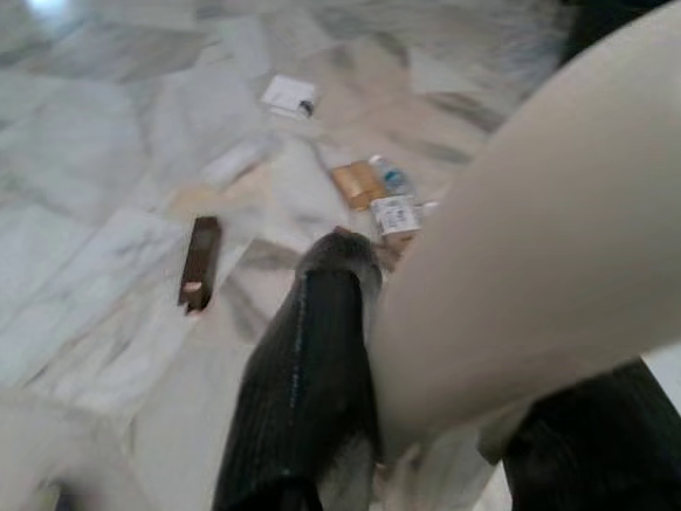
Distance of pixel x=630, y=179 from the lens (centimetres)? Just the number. 6.1
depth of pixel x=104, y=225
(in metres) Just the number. 1.012
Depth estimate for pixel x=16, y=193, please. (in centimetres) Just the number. 106.4
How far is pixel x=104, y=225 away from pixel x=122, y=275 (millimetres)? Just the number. 144
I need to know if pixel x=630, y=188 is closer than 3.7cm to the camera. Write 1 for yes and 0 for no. 0
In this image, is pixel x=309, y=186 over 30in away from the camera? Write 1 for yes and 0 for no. 1
